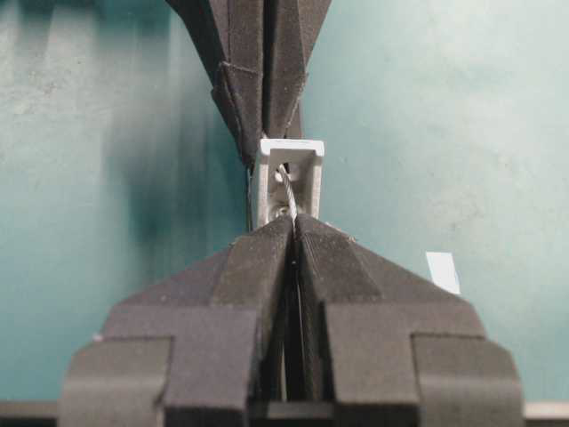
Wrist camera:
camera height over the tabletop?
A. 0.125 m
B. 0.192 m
B

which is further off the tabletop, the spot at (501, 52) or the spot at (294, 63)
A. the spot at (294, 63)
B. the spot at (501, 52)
A

